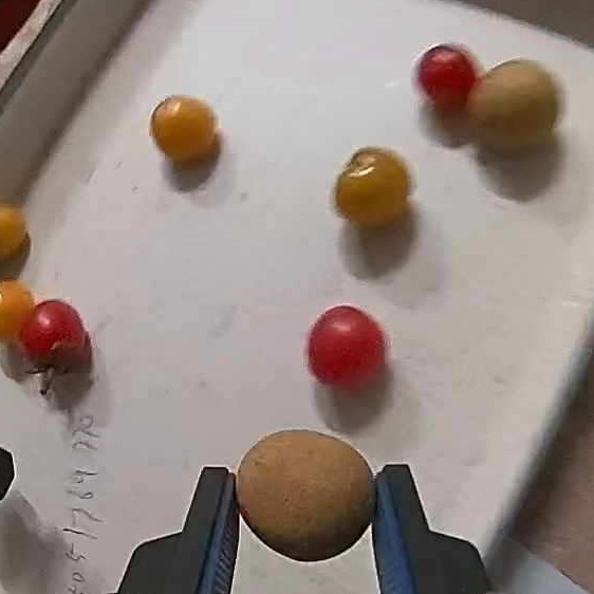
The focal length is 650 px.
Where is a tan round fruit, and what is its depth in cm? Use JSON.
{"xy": [302, 483], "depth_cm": 11.1}
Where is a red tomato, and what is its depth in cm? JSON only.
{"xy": [344, 345], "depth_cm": 16.5}
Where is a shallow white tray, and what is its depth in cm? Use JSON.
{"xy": [291, 1], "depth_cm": 22.1}
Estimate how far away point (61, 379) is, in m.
0.207
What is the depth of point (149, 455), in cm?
19.2
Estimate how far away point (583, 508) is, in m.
0.159
